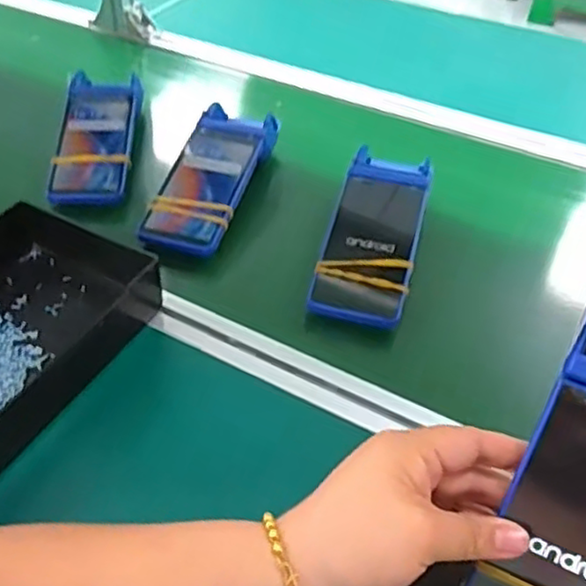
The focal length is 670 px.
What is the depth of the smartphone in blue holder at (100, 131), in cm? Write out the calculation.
Edge pixels: (82, 72), (57, 207)
True span ~ 15.6 cm
Apparent span = sqrt((82 - 57)**2 + (207 - 72)**2) = 137 px
Distance from the camera = focal length * true span / apparent span = 670 * 15.6 / 137 = 76.3 cm
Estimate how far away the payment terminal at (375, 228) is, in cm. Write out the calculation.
Edge pixels: (387, 161), (349, 323)
True span ~ 15.7 cm
Apparent span = sqrt((387 - 349)**2 + (323 - 161)**2) = 166 px
Distance from the camera = focal length * true span / apparent span = 670 * 15.7 / 166 = 63.4 cm
